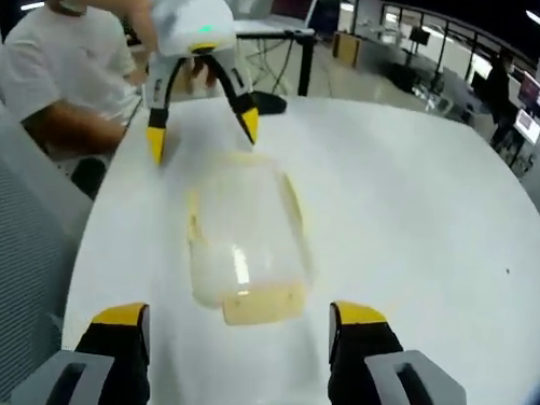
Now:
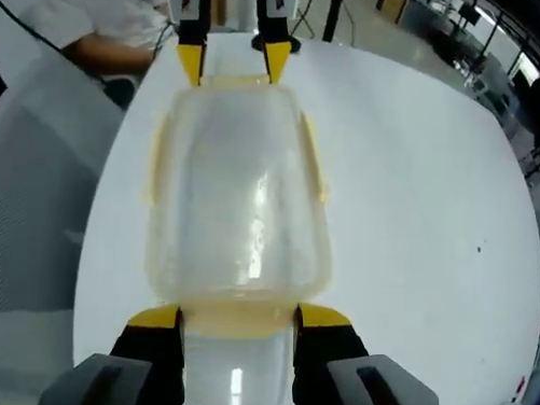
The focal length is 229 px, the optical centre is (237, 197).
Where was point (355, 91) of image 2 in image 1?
[356, 145]
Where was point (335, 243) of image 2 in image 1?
hidden
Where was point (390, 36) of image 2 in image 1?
[352, 81]
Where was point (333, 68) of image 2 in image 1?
[326, 124]
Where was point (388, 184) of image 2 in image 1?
[419, 244]
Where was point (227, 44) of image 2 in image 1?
[208, 111]
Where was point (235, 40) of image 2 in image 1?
[215, 106]
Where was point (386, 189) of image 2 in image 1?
[419, 250]
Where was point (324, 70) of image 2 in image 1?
[319, 128]
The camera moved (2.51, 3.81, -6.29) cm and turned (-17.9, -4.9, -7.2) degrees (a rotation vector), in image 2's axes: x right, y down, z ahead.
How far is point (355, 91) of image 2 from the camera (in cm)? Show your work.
Same point in image 1: (356, 145)
Lens distortion: too large to triangulate
Depth by eye ≈ 34.1 cm
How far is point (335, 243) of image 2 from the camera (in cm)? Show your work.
Same point in image 1: hidden, so can't triangulate
Depth by eye ≈ 22.7 cm
